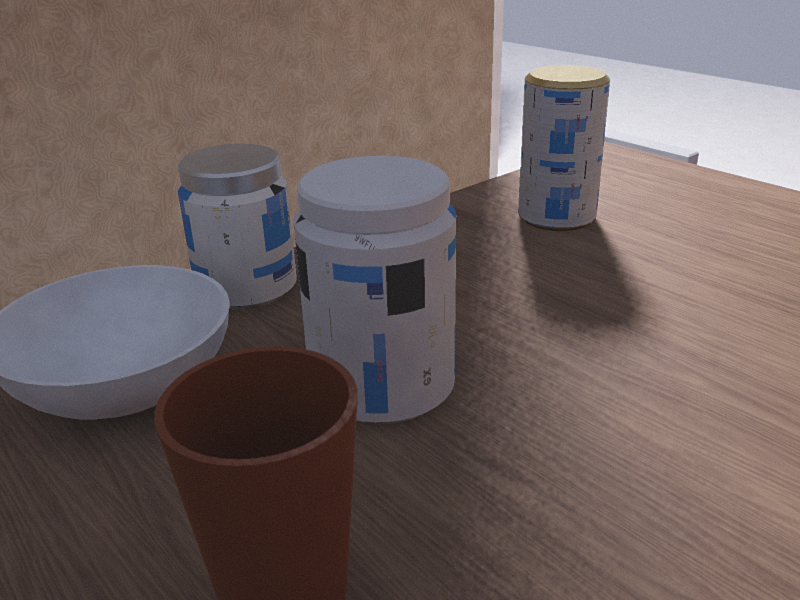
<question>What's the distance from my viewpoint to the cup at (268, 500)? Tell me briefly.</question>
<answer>The cup at (268, 500) sits about 250 mm away.</answer>
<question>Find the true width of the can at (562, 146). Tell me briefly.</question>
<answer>Probably around 63 mm.</answer>
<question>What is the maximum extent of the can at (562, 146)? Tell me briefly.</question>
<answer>131 mm.</answer>
